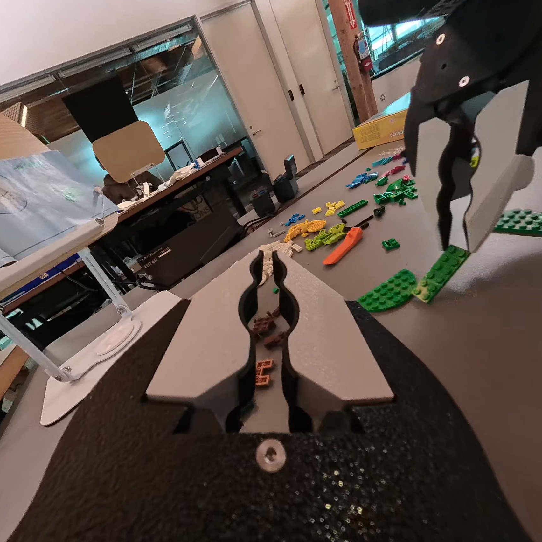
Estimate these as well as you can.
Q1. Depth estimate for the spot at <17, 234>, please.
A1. ~12.5 inches

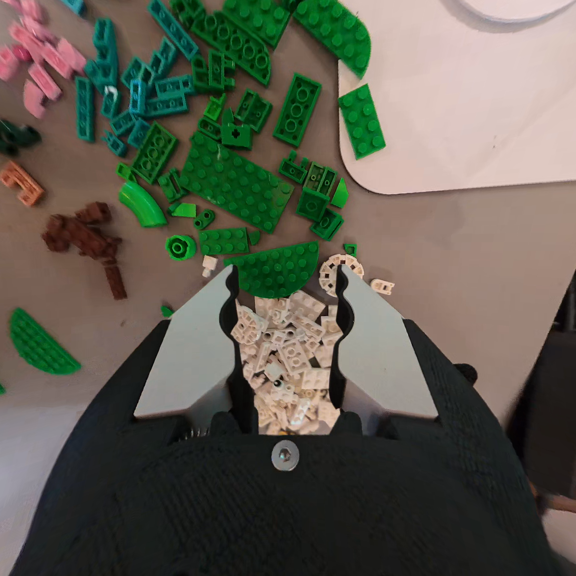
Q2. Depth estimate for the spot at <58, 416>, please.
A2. ~8.4 inches

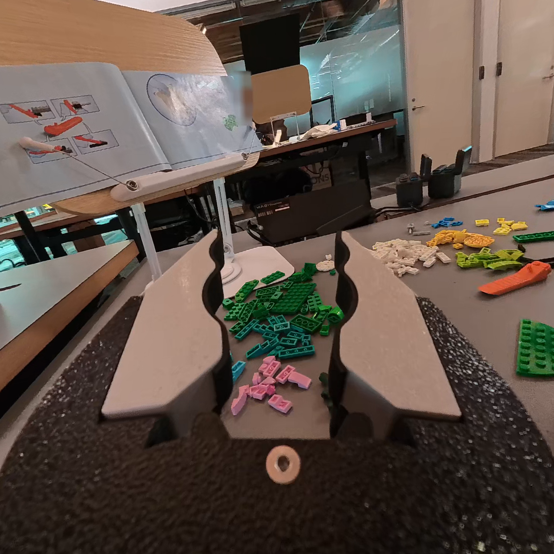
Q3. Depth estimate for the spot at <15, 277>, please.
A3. ~22.7 inches

